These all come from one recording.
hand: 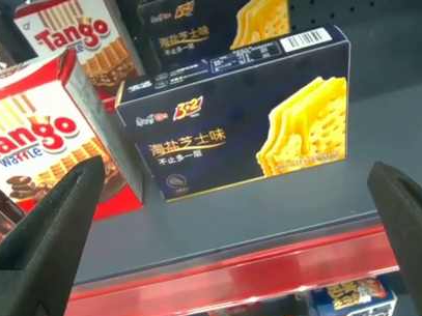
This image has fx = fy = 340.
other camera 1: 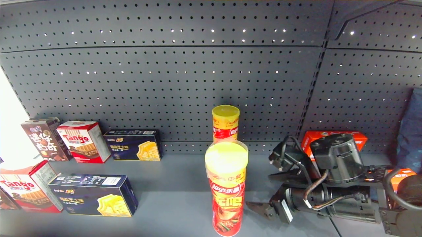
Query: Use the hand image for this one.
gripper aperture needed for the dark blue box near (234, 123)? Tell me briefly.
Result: I'd say 0.11 metres.
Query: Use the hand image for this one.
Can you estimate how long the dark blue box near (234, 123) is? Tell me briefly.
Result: It's about 0.16 metres long.
